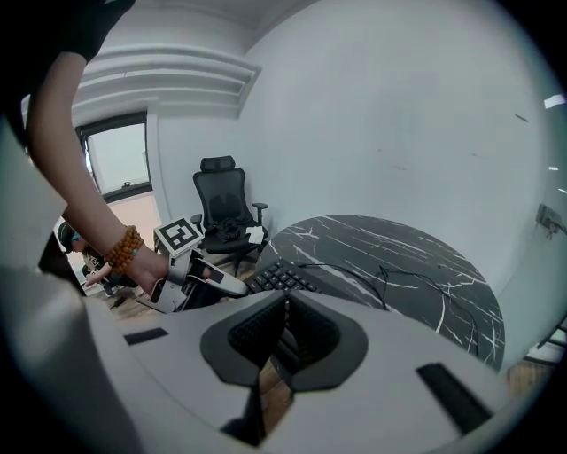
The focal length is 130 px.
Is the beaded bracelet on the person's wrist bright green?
No, the bracelet's beads are orange-brown.

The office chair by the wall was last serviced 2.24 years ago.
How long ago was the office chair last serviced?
The office chair was last serviced 2.24 years ago.

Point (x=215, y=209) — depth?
approx. 122.7 cm

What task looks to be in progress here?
Gripping a keyboard with a hand-held gripper

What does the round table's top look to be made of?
It looks like black marble with white veins, or a marble-effect surface.

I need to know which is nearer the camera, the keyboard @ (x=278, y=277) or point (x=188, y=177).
the keyboard @ (x=278, y=277)

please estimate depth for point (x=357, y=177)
approx. 69.3 cm

